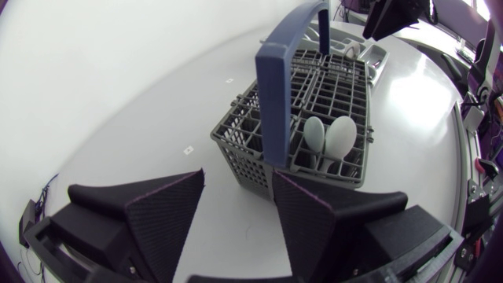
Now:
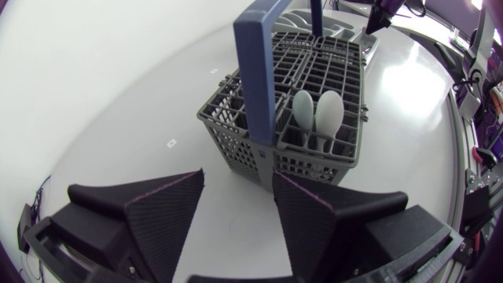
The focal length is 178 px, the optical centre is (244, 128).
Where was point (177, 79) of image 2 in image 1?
[189, 86]
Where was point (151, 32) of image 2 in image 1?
[164, 39]
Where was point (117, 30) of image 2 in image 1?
[130, 34]
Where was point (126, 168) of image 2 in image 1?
[135, 172]
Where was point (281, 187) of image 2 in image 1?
on the gripper
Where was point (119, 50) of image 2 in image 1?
[131, 55]
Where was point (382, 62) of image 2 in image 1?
[391, 75]
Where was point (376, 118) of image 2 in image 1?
[384, 130]
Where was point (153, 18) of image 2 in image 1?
[167, 25]
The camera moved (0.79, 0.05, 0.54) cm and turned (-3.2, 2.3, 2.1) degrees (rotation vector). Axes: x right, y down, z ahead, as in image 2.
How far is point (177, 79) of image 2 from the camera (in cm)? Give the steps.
In image 1: (189, 86)
Lens distortion: too large to triangulate
Estimated depth ≈ 47.3 cm
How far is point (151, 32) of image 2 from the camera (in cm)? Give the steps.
In image 1: (164, 39)
Lens distortion: too large to triangulate
Estimated depth ≈ 49.9 cm
